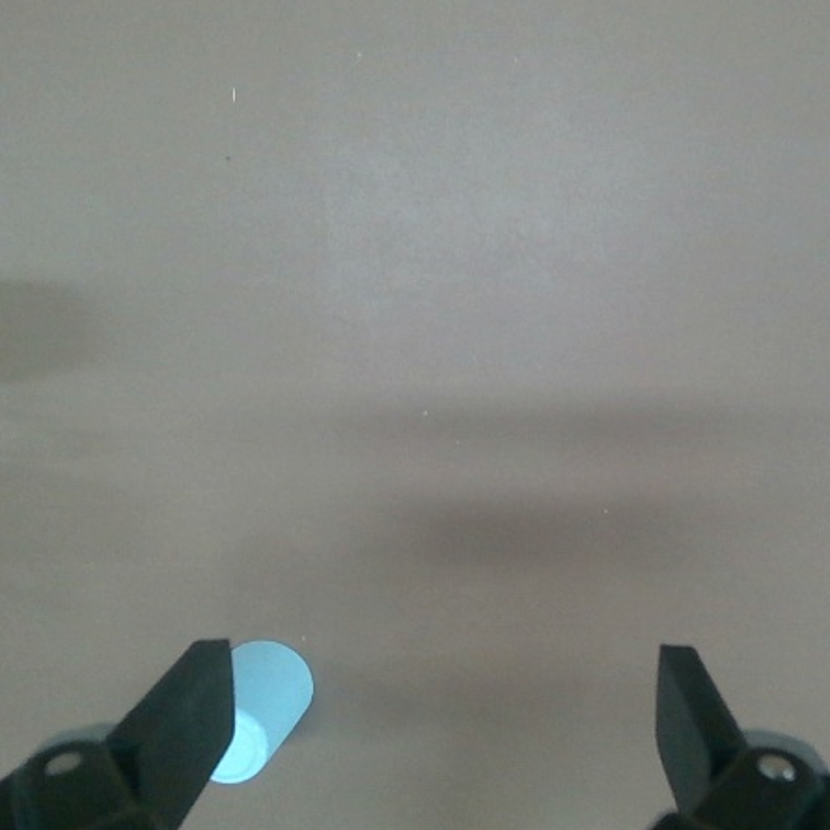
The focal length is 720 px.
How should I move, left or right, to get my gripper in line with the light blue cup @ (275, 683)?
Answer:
left
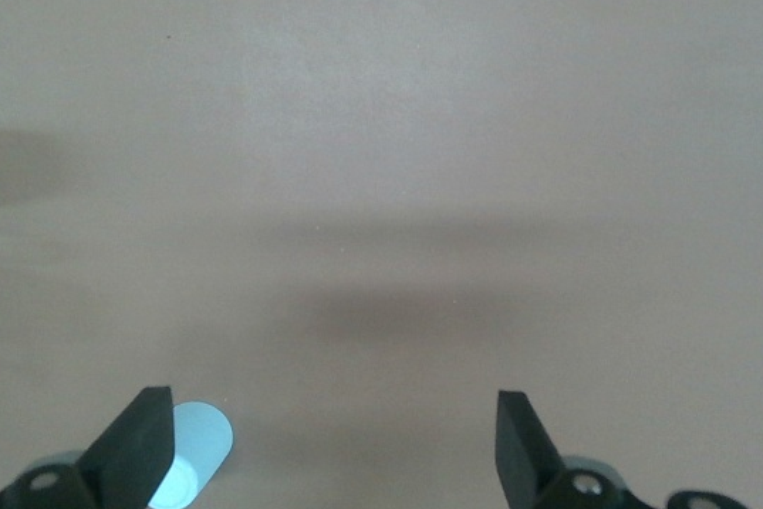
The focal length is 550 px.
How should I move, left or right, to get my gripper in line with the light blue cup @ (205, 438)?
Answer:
left
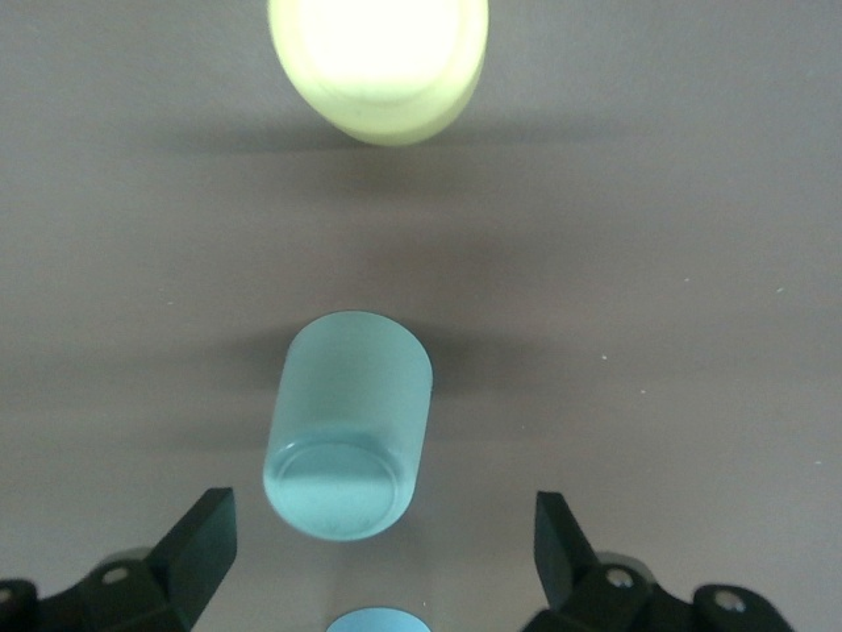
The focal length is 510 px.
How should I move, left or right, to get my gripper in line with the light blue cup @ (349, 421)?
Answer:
left
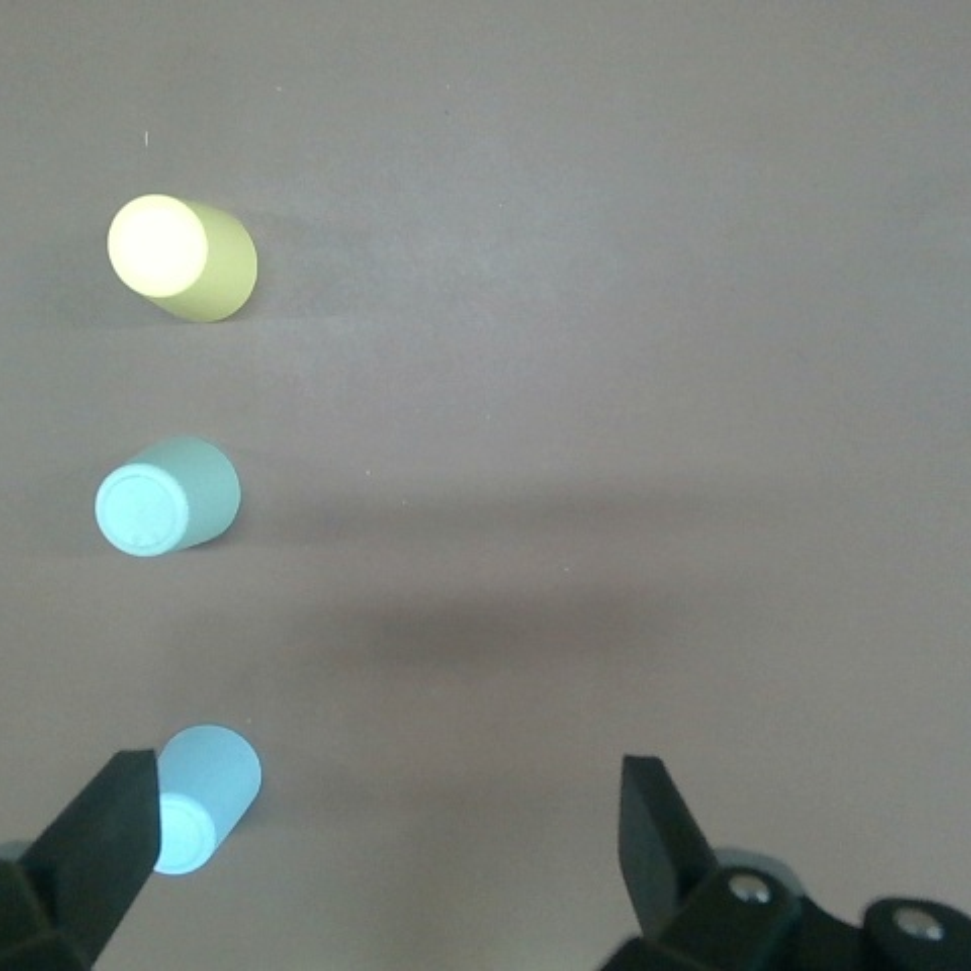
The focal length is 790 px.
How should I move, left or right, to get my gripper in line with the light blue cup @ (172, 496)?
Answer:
left
